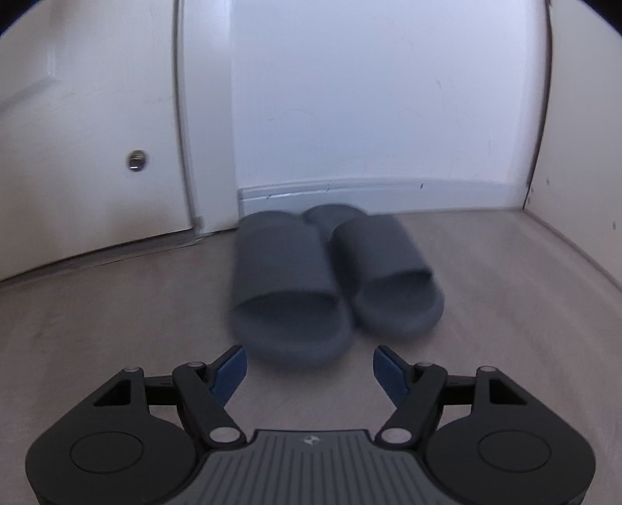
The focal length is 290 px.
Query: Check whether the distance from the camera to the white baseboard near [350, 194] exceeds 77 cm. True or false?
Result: False
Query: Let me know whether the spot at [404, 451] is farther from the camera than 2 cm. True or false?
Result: True
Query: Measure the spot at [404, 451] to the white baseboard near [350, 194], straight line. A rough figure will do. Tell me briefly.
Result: Roughly 40 cm.
